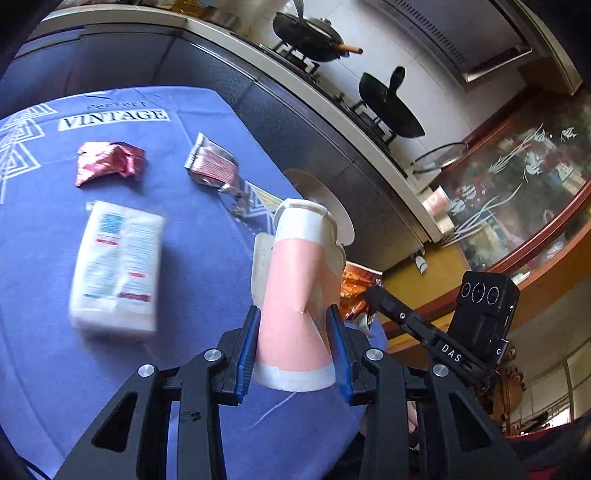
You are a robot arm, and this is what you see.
[request] how far away is the dented paper cup at pixel [299, 295] from the camera in this shot
No need to be exact. Spell it out.
[reply] three inches
[request] Estimate how far from the lens the spot at pixel [478, 249] is. No need to be exact. Spell it out.
[reply] twenty-one inches
[request] How far does the spot at pixel [436, 347] lie from the point of view of this shot? No need to be exact. Spell it out.
[reply] five inches
[request] Find the depth of the spot at pixel [219, 67]. No need to be exact. Spell it out.
[reply] nineteen inches
